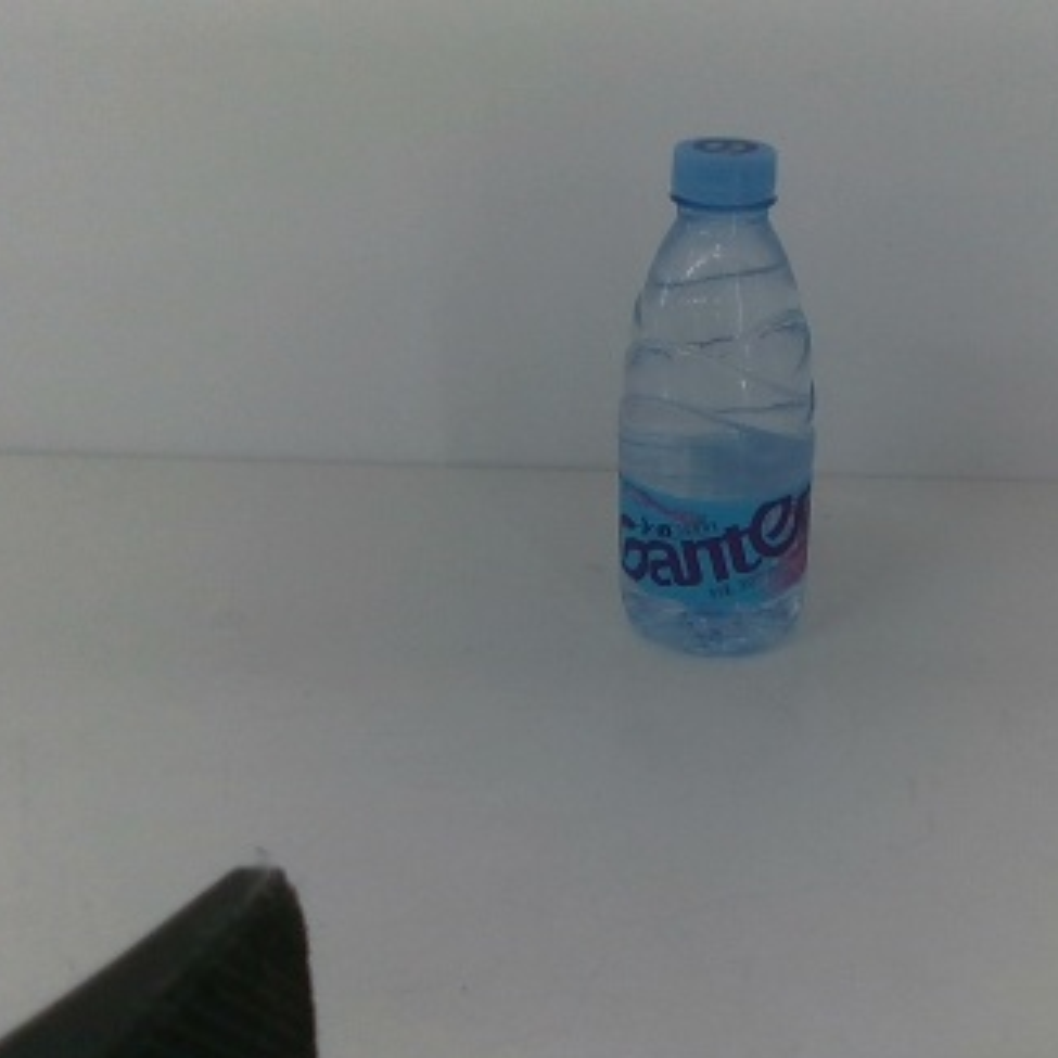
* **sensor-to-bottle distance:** 47.5 centimetres
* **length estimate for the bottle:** 17.0 centimetres
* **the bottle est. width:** 6.3 centimetres
